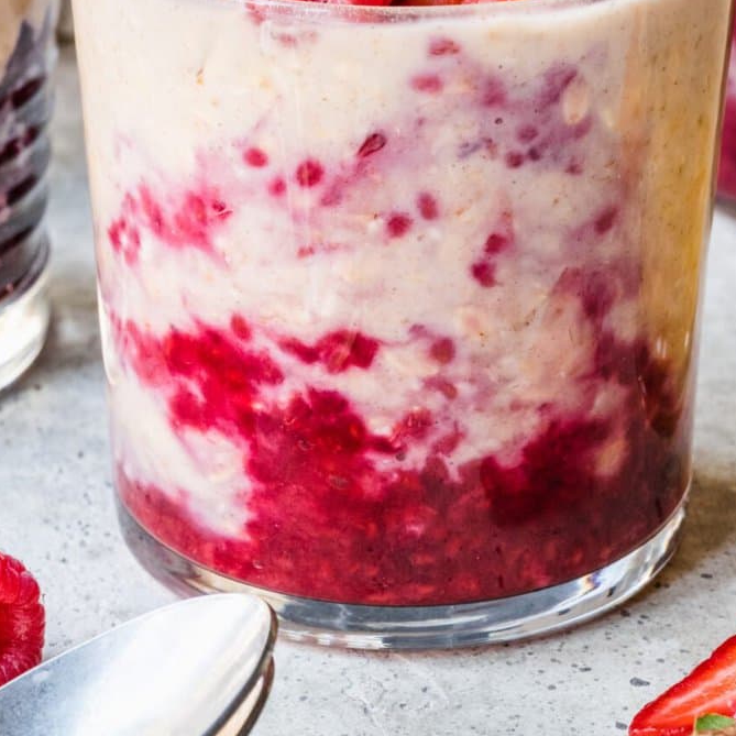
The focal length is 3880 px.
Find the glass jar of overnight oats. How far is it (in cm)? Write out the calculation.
Pixel: (401, 283)
Edges: (334, 6), (486, 639)
Span in the image = √((486 − 334)² + (639 − 6)²) = 651 px
True span ≈ 7.7 cm
Distance = focal length × true span ÷ span in the image = 3880 × 7.7 ÷ 651 = 45.9 cm
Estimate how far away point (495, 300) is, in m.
0.450
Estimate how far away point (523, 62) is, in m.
0.441
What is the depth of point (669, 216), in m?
0.466
